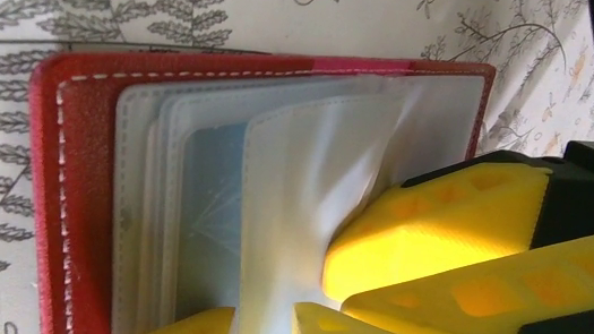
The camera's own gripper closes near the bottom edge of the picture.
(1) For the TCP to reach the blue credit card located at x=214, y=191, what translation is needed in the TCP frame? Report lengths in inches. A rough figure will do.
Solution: Head 0 inches to the left, 1 inch up and 0 inches forward.
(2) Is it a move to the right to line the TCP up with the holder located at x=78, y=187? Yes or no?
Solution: No
